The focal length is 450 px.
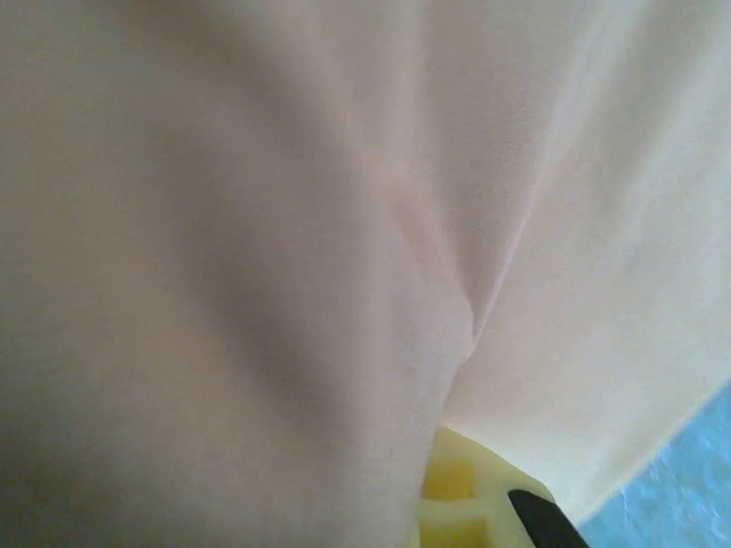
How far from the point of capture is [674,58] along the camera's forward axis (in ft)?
0.493

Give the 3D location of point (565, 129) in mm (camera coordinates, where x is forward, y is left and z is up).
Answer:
(142, -66, 46)

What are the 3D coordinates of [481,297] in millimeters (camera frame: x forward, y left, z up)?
(140, -38, -7)

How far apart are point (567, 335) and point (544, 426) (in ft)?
0.123

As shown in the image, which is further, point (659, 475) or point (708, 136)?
point (659, 475)

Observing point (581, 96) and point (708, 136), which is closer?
point (581, 96)

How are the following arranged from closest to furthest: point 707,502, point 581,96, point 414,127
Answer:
1. point 414,127
2. point 581,96
3. point 707,502

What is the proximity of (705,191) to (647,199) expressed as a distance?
31mm

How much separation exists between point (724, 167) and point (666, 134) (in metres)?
0.035

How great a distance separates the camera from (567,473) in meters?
0.186

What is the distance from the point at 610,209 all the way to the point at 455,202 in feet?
0.235

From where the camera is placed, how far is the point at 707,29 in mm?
148

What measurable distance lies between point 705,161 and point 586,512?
15.5 cm

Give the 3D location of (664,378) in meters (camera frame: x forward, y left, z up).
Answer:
(0.200, -0.137, -0.046)

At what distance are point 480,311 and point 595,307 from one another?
58mm

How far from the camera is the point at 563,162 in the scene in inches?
5.78

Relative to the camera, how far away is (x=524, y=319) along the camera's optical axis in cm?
15.6

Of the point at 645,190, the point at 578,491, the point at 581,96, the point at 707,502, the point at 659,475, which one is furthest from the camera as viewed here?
the point at 707,502

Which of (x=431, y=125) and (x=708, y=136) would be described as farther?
(x=708, y=136)

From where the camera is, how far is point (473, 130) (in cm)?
12.4

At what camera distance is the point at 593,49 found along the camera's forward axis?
13.4 cm

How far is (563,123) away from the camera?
0.140 meters

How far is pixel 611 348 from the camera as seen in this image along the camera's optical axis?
180 millimetres
